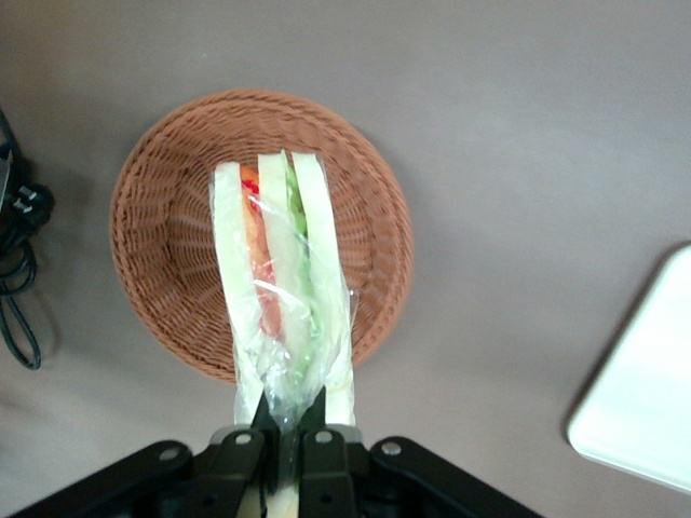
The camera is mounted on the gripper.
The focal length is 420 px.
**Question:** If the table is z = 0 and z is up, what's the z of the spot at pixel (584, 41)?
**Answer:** Approximately 0.0 cm.

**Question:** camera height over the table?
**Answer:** Approximately 42.8 cm.

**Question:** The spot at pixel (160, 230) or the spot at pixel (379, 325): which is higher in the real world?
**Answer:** The spot at pixel (379, 325).

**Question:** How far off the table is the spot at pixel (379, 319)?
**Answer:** Approximately 5.7 cm.

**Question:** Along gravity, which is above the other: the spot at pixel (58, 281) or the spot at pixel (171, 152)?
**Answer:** The spot at pixel (171, 152).

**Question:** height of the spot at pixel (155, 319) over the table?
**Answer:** Approximately 4.9 cm.

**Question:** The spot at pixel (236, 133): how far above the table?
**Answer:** Approximately 2.0 cm.

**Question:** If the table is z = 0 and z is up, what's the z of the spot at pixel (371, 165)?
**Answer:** Approximately 6.0 cm.

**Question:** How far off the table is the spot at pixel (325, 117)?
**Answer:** Approximately 5.9 cm.

